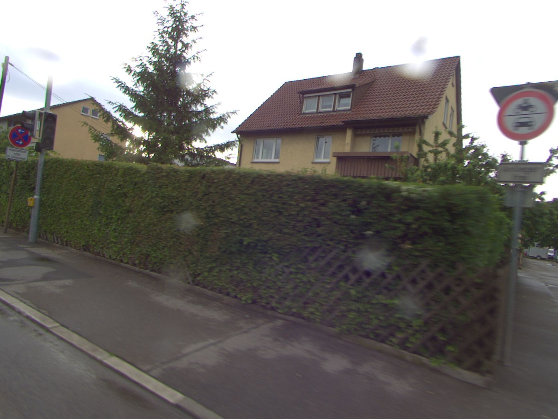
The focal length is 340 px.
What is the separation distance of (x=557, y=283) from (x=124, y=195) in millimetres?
18777

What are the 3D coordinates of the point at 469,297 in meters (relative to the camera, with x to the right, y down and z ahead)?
(2.28, 1.01, 3.98)

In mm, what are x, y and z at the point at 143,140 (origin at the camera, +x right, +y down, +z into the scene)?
(-4604, -2249, 12018)

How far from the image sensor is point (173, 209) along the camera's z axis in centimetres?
619

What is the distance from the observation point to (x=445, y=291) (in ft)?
11.9

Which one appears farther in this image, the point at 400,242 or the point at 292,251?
the point at 292,251

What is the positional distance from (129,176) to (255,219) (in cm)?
340

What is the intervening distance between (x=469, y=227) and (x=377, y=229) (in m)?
0.99

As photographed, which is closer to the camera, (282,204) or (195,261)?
(282,204)

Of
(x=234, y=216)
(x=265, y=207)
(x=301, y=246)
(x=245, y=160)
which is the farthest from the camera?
(x=245, y=160)

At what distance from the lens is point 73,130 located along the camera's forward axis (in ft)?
137

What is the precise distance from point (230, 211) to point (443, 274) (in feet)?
10.3

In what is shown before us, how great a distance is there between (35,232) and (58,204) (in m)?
0.94

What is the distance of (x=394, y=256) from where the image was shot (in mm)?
3945

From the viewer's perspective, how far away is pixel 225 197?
5454mm

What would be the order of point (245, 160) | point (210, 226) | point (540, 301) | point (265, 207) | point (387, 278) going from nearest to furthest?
point (387, 278), point (265, 207), point (210, 226), point (540, 301), point (245, 160)

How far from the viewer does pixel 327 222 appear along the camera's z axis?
4.42 m

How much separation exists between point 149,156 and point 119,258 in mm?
5965

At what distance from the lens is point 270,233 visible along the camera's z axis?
4888mm

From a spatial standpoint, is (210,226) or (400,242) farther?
(210,226)

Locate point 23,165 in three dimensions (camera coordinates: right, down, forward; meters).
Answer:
(-8.27, -1.37, 11.60)

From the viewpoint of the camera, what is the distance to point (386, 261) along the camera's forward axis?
3.95 metres

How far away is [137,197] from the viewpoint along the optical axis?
687 cm
